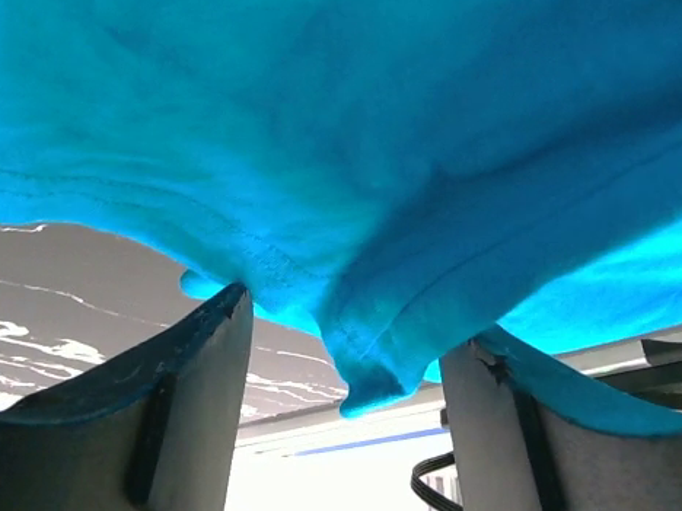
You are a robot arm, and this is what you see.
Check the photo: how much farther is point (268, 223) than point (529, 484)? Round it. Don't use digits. Two inches.
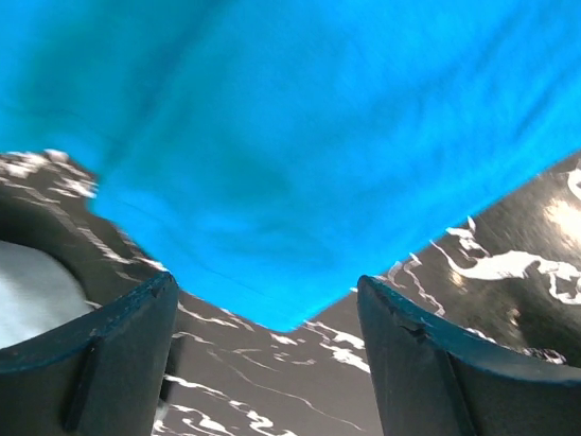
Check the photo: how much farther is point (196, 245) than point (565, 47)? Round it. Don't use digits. Two inches.
